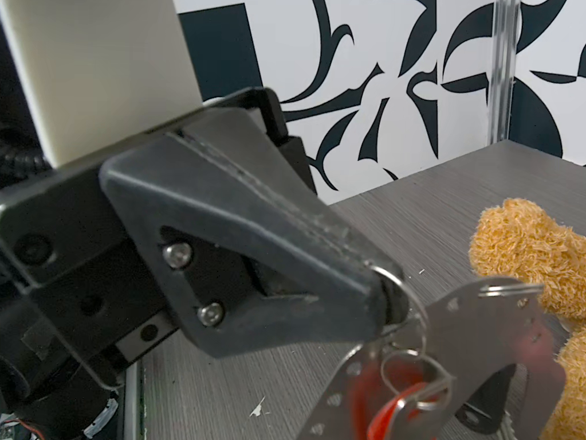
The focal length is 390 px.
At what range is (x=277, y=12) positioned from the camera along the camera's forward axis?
0.621 m

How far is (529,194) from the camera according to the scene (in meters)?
0.558

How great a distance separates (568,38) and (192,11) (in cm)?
59.5

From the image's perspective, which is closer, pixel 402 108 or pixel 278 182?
pixel 278 182

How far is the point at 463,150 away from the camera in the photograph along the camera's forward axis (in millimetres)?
803

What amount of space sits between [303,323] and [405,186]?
1.986 feet

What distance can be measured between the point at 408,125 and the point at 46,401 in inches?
26.13

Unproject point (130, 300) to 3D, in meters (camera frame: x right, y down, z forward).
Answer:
(-0.050, 0.025, 0.133)

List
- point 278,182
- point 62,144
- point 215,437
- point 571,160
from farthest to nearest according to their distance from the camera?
point 571,160 → point 215,437 → point 62,144 → point 278,182

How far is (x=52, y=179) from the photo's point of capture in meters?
0.111

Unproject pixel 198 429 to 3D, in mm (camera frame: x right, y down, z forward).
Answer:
(-83, 180, 357)

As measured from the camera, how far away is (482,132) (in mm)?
800

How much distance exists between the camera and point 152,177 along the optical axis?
106 mm

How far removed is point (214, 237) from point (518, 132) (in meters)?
0.837

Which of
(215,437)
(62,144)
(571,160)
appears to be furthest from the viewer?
(571,160)

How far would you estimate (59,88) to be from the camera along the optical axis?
0.389 feet

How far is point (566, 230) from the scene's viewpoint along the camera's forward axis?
25.5cm

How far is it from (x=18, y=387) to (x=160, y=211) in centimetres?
29.7

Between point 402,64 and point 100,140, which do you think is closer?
point 100,140

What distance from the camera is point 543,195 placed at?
0.546 metres

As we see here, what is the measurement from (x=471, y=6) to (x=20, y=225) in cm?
79.8

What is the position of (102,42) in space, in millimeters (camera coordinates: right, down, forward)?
(-49, -44, 121)

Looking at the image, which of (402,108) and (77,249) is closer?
(77,249)
